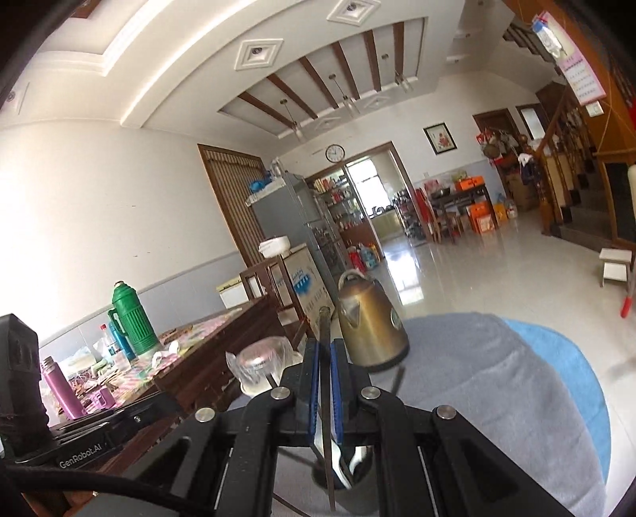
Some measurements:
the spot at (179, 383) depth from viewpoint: 21in.
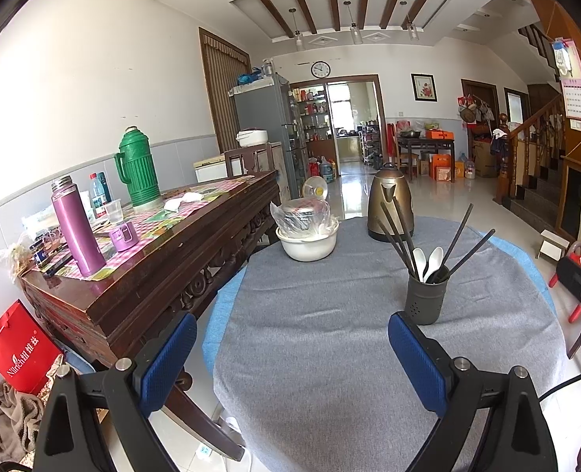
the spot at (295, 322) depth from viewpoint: 18in.
